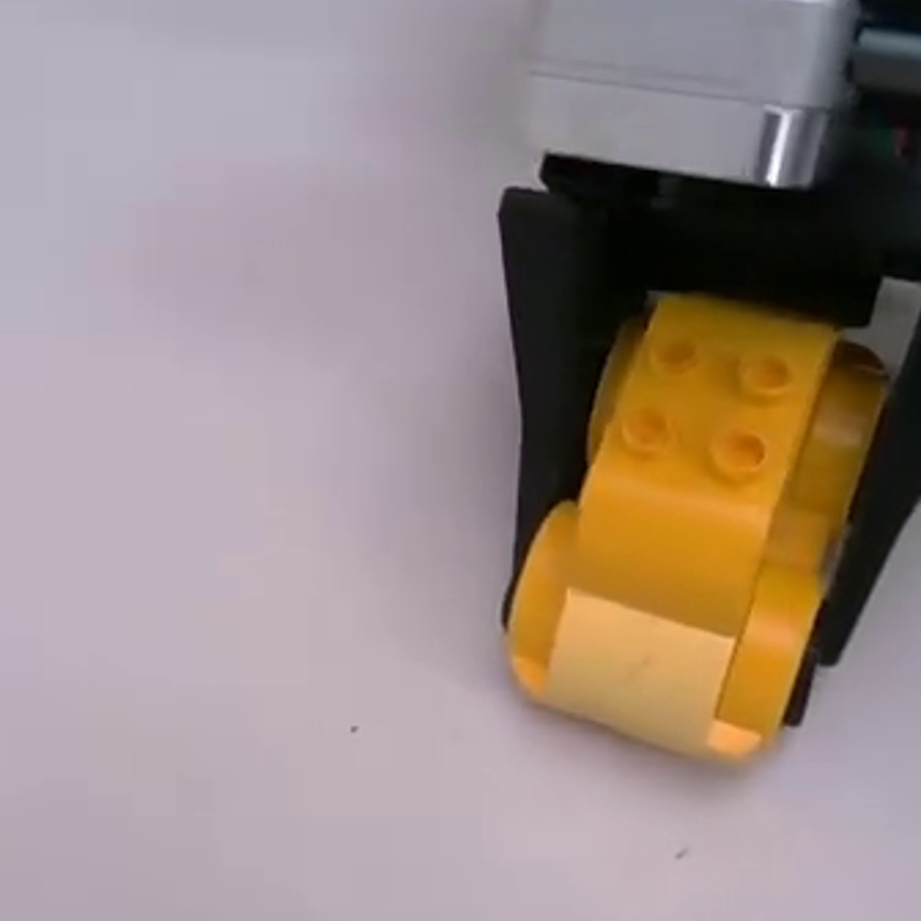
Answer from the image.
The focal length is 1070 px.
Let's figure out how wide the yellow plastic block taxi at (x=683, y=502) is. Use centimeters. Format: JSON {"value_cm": 4.9}
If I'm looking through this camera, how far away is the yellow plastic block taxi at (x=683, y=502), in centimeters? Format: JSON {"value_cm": 18.5}
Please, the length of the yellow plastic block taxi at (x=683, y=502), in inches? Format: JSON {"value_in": 3.3}
